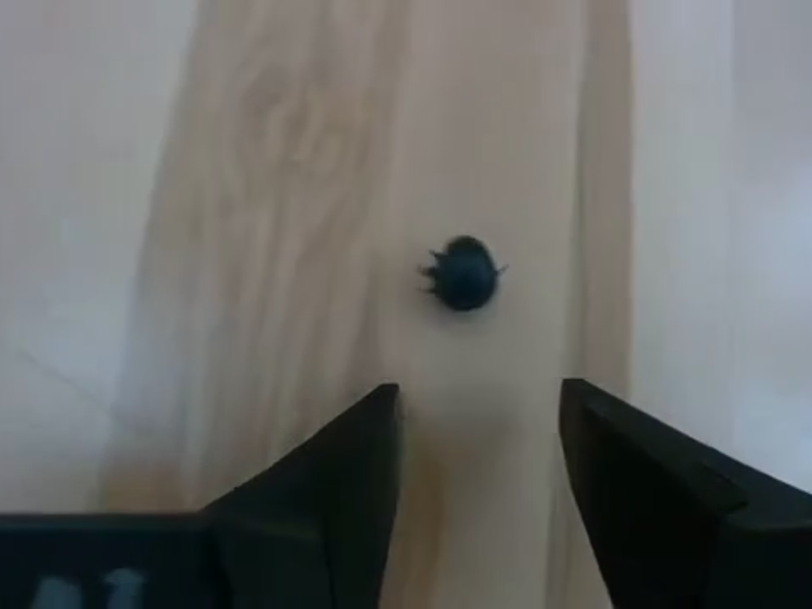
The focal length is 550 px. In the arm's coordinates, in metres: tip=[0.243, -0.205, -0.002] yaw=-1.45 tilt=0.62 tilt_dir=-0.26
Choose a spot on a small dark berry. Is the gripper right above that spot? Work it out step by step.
Small dark berry: pixel (466, 276)
Going straight down, the gripper lands at: (469, 406)
Gap right in the image: about -0.002 m
Gap up in the image: about 0.027 m
Image right, in the arm's axes = (cos(yaw), sin(yaw)) = (cos(-1.45), sin(-1.45)) = (0.121, -0.993)
Image up, in the arm's axes = (-sin(yaw), cos(yaw)) = (0.993, 0.121)
Move = gap right * image right + gap up * image up = -0.002 * (0.121, -0.993) + 0.027 * (0.993, 0.121) = (0.027, 0.005) m
New position = tip + move = (0.243, -0.205) + (0.027, 0.005) = (0.270, -0.200) m
Distance to move = sqrt(0.027^2 + 0.005^2) = 0.027 m
Lined up (within 0.02 m)? 0.027 >= 0.02, so no
